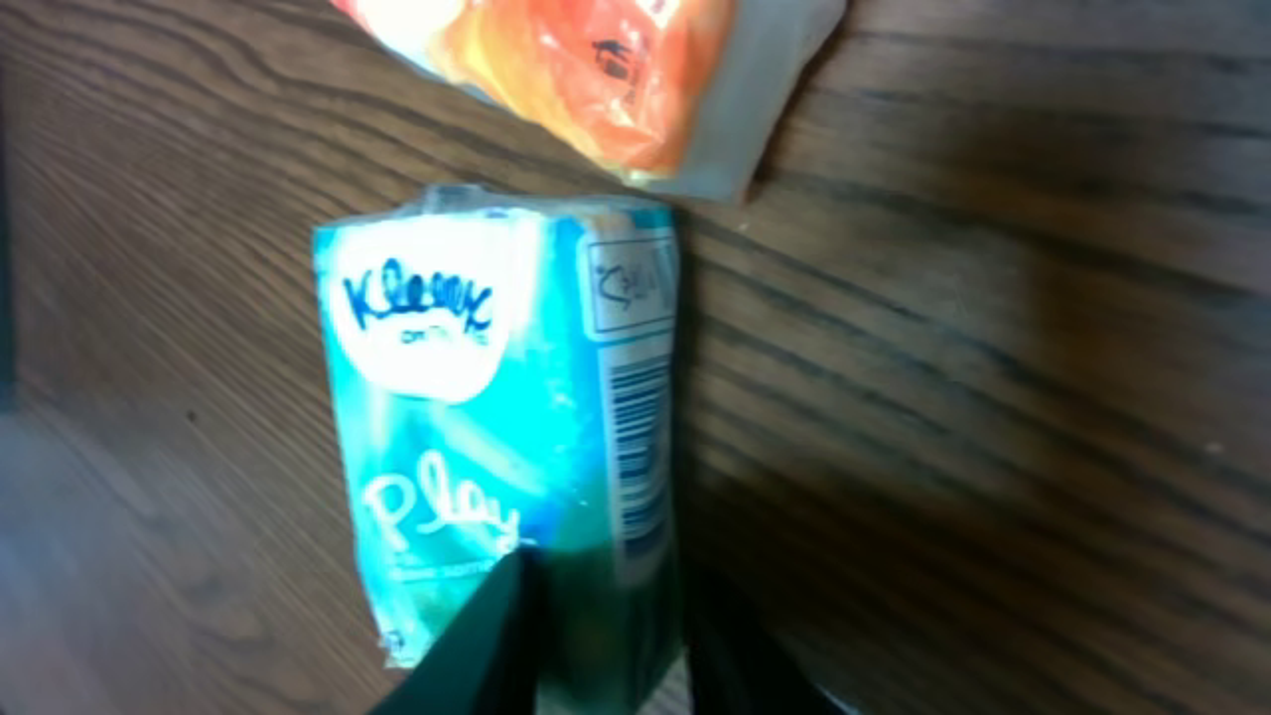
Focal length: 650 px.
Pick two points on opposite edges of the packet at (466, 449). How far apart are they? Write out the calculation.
True size: about 4.7 cm
Edges: (341, 450), (667, 449)
Apparent size = sqrt((667 - 341)^2 + (450 - 449)^2) = 326 px
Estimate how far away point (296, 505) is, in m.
0.163
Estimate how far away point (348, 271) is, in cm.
8.7
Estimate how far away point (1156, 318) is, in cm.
6.6
